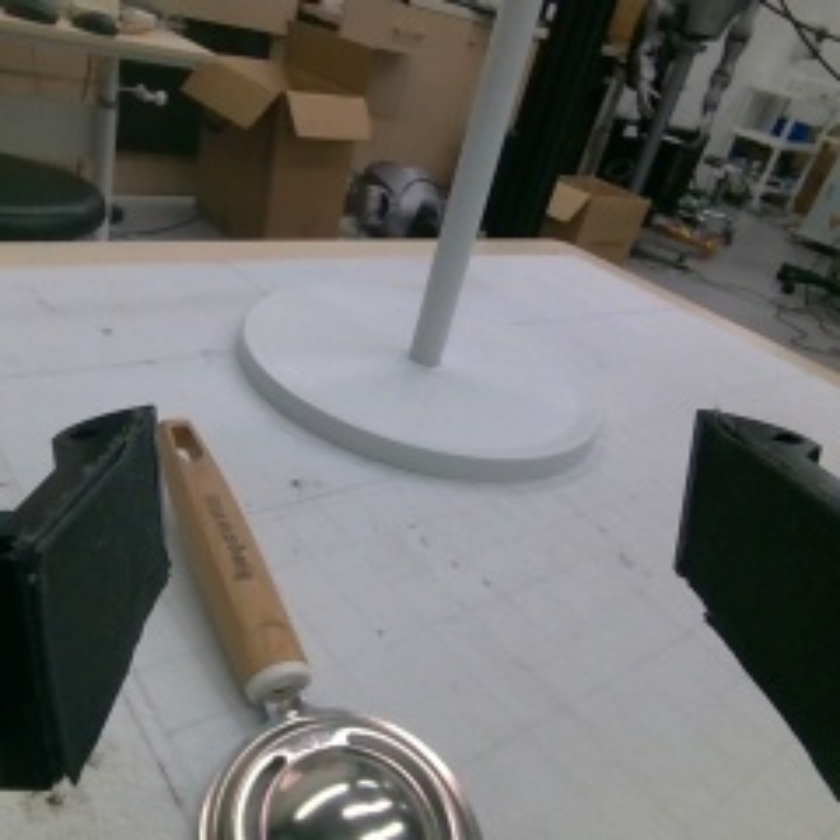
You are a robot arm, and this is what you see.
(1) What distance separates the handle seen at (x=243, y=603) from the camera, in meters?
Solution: 0.239
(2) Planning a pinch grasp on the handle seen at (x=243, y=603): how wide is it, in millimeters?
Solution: 24
